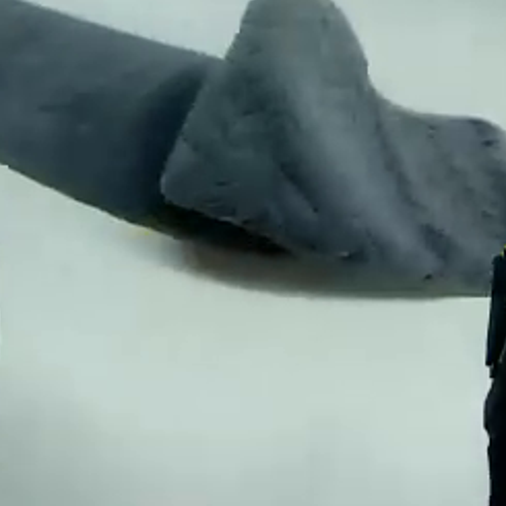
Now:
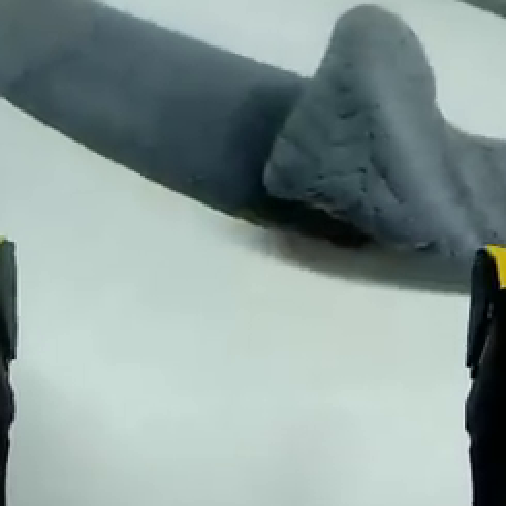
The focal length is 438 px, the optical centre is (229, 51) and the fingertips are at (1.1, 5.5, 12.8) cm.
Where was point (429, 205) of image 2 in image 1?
[357, 205]
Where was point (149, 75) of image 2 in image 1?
[59, 73]
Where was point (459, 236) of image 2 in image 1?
[392, 240]
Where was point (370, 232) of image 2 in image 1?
[282, 243]
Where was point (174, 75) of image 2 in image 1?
[84, 70]
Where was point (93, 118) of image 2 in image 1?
[0, 126]
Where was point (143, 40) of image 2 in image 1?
[57, 34]
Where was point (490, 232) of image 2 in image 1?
[434, 229]
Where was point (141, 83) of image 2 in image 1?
[50, 83]
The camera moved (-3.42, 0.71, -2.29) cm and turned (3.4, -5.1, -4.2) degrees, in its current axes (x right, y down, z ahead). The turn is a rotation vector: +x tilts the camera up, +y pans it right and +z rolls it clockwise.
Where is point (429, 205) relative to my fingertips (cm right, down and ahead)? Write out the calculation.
In image 1: (357, 205)
Lens distortion: too large to triangulate
Depth by eye: about 20.4 cm
Right of the camera: about 10.5 cm
Down from the camera: about 8.1 cm
Offset = (right, down, depth) - fingertips = (10.5, 8.1, 20.4) - (1.1, 5.5, 12.8) = (9.4, 2.6, 7.6) cm
Would the fingertips close on that exact spot? no
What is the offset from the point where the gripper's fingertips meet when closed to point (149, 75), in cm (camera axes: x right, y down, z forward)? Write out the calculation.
In image 1: (59, 73)
Lens distortion: too large to triangulate
Depth by eye: about 31.7 cm
Right of the camera = (x - centre x) * depth / focal length = (149 - 229) * 31.7 / 438 = -5.8 cm
Down from the camera = (y - centre y) * depth / focal length = (75 - 51) * 31.7 / 438 = 1.7 cm
Offset = (right, down, depth) - fingertips = (-5.8, 1.7, 31.7) - (1.1, 5.5, 12.8) = (-6.9, -3.8, 18.9) cm
Would the fingertips close on that exact spot? no
